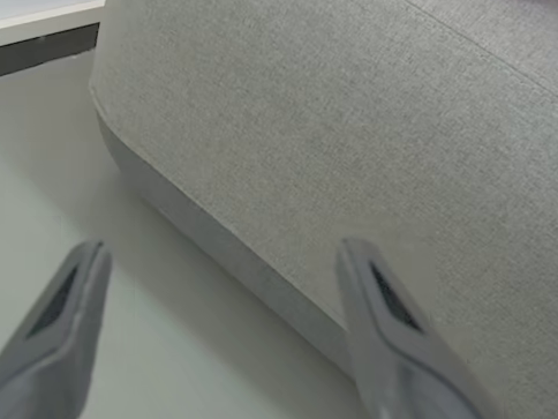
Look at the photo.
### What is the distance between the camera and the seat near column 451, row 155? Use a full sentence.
The seat near column 451, row 155 has a depth from the camera of 35.6 centimetres.

